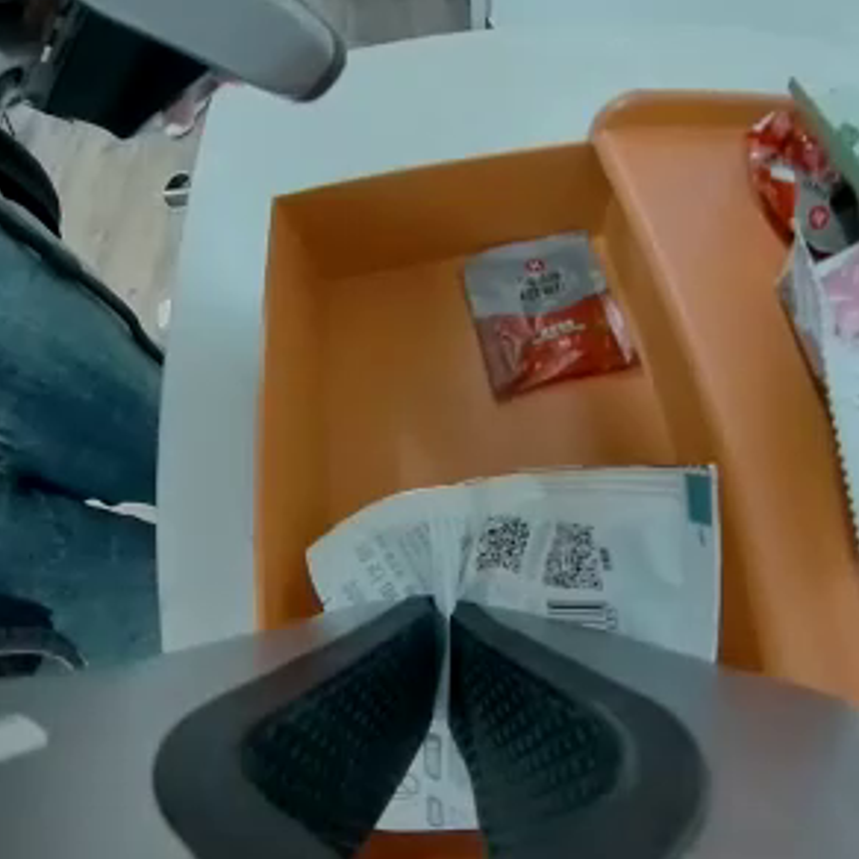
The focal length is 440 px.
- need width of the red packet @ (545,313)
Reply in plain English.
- Looks like 5.9 cm.
